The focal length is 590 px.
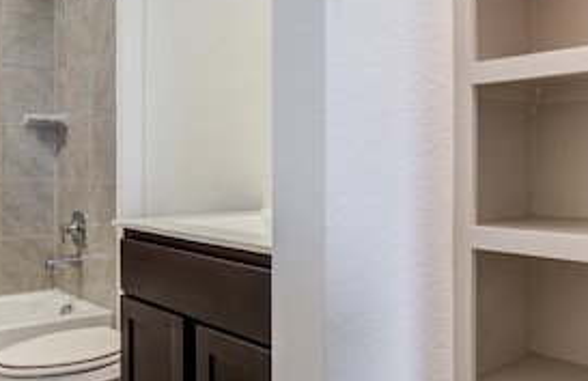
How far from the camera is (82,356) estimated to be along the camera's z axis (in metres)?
2.05

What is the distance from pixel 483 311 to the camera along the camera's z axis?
120 centimetres

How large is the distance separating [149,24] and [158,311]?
153 centimetres

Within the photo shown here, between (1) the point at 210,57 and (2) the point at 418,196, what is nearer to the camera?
(2) the point at 418,196

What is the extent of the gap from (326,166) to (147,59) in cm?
199

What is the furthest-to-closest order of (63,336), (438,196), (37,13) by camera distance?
(37,13) → (63,336) → (438,196)

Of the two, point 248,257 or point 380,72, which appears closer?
point 380,72

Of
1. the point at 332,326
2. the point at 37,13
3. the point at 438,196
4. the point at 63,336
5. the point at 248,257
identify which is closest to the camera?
the point at 332,326

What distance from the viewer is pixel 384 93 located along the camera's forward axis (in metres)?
0.94

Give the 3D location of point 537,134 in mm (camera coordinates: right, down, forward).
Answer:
(541, -127, 1337)

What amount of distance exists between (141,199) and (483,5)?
6.13 ft

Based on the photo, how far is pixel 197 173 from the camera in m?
2.36

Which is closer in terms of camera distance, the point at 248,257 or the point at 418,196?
the point at 418,196

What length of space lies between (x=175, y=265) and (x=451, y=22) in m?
0.86

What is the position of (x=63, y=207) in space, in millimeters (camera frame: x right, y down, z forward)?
(-1258, 89, 3198)

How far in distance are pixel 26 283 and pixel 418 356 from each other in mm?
2761

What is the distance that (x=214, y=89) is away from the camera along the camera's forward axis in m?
2.25

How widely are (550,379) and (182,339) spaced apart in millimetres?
826

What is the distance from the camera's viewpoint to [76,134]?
307cm

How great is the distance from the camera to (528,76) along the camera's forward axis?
101 centimetres

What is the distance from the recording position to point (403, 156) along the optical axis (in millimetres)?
978

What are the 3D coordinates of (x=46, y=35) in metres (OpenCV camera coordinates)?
(-1.38, -0.87, 3.24)

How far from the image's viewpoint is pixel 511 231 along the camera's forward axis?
1.04 metres
